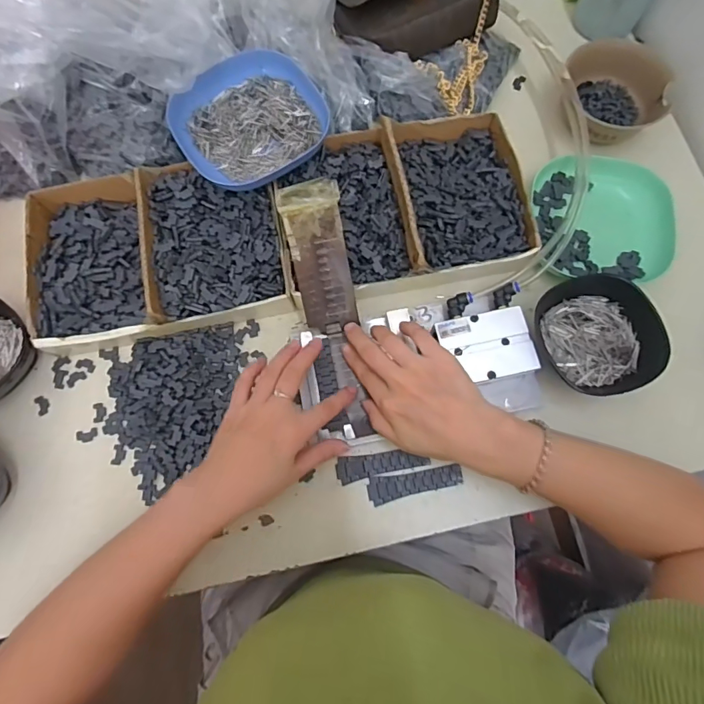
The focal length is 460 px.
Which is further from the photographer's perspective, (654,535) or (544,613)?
(544,613)

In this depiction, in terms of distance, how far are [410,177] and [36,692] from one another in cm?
49.7

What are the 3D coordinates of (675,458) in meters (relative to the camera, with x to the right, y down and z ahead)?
(0.290, 0.094, 0.414)

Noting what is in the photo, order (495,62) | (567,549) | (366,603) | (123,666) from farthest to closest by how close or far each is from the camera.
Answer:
1. (567,549)
2. (123,666)
3. (495,62)
4. (366,603)

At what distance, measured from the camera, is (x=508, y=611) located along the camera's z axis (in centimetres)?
57.4

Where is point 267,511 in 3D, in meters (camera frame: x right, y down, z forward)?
(-0.075, 0.142, 0.420)

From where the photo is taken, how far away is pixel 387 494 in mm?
416

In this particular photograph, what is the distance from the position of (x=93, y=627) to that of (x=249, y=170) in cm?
39.2

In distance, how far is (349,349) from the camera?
418 mm

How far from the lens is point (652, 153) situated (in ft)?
1.56

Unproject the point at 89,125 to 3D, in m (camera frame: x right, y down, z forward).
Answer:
(-0.267, -0.231, 0.457)

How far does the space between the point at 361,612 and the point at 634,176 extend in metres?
0.47

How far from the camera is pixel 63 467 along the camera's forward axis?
429mm

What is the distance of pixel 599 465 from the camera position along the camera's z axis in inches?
14.89

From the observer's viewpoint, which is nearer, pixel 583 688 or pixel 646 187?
pixel 583 688

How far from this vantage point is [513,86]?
0.52 m

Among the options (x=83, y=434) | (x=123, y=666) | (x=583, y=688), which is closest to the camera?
(x=583, y=688)

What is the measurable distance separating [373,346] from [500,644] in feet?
0.73

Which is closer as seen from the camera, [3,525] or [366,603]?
[366,603]

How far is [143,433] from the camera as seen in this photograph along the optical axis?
42.6 cm

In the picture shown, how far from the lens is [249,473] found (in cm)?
35.5

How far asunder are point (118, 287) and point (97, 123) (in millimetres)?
171

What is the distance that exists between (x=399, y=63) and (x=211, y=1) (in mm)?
199
